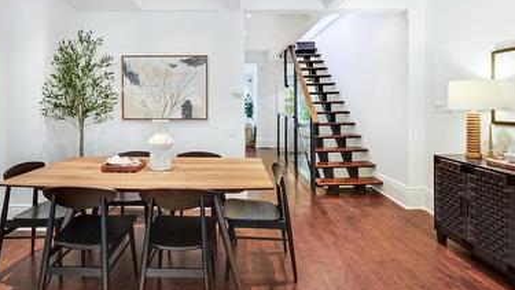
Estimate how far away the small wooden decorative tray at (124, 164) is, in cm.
264.2
